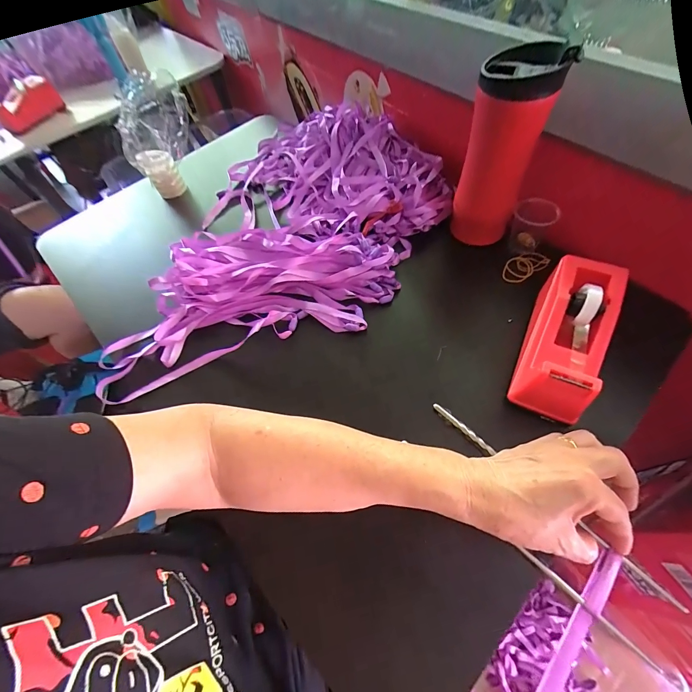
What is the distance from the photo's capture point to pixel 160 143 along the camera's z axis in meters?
0.556

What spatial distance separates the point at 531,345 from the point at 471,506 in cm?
17.0

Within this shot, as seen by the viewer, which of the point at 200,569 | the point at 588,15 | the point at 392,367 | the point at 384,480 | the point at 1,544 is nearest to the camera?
the point at 1,544

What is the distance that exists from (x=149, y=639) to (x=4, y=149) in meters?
1.378

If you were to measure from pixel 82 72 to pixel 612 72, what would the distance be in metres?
1.474

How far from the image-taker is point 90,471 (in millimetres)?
197

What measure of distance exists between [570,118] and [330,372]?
0.383m

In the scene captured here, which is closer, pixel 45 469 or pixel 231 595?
pixel 45 469

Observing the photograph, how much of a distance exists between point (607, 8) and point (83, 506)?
3.210 feet

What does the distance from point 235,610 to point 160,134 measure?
0.663 m

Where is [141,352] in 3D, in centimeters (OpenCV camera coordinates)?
(-25.2, 0.8, 40.3)

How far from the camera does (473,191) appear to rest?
0.395 m

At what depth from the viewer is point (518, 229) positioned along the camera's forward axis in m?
0.421

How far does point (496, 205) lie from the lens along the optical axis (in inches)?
16.02

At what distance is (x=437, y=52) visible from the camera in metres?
0.698

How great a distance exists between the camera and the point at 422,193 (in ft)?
1.457

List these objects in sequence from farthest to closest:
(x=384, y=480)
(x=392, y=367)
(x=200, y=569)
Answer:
1. (x=392, y=367)
2. (x=200, y=569)
3. (x=384, y=480)

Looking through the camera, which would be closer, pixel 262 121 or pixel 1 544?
pixel 1 544

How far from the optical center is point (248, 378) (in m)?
0.409

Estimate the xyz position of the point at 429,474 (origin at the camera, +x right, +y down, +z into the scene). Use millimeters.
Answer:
(63, 97, 248)

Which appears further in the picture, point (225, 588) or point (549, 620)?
point (549, 620)

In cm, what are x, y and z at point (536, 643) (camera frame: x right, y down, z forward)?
(33.1, 51.8, 57.2)

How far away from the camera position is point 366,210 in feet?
1.493
